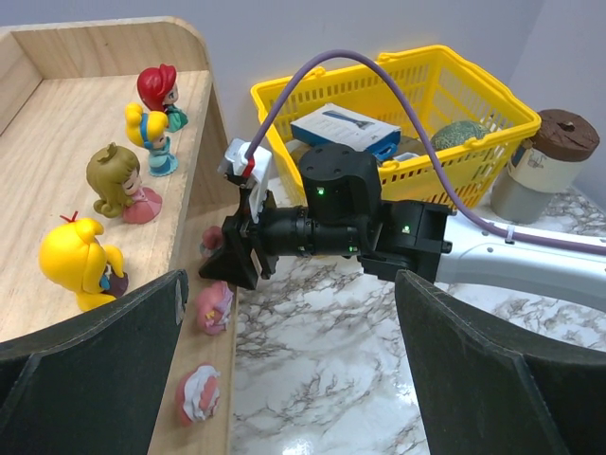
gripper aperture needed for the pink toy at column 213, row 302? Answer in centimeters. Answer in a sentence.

Width-wise, the pink toy at column 213, row 302 comes in at 3.7 centimeters.

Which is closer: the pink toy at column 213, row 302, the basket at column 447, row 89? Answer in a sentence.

Measured from the camera, the closer of the pink toy at column 213, row 302 and the basket at column 447, row 89 is the pink toy.

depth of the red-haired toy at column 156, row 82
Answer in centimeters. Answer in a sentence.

The distance between the lens and the red-haired toy at column 156, row 82 is 30.8 centimeters.

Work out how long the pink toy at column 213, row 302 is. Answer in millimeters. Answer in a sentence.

End to end, the pink toy at column 213, row 302 spans about 62 millimeters.

